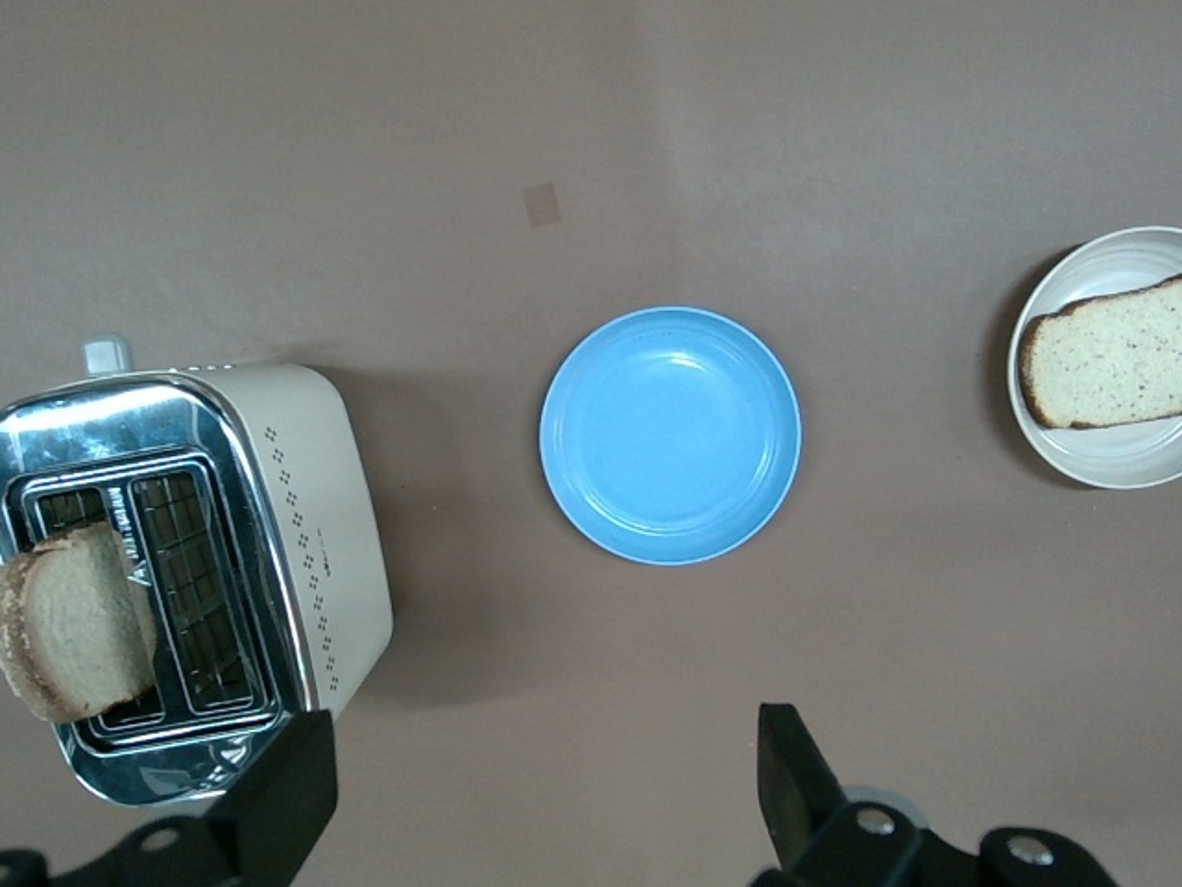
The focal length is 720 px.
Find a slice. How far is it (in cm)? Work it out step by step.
Pixel: (76, 623)
Edges: (37, 548), (108, 706)
Size in the image = √((108 − 37)² + (706 − 548)²) = 173 px
True size ≈ 9.5 cm
Distance = focal length × true size ÷ size in the image = 720 × 9.5 ÷ 173 = 39.5 cm
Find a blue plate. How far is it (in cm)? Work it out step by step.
Pixel: (671, 414)
Edges: (540, 436), (800, 436)
Size in the image = 800 − 540 = 260 px
True size ≈ 19.9 cm
Distance = focal length × true size ÷ size in the image = 720 × 19.9 ÷ 260 = 55.1 cm
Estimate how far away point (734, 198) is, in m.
0.541
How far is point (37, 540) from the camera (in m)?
0.392
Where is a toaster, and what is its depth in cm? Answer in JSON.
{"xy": [224, 475], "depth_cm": 38.7}
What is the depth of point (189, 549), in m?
0.410
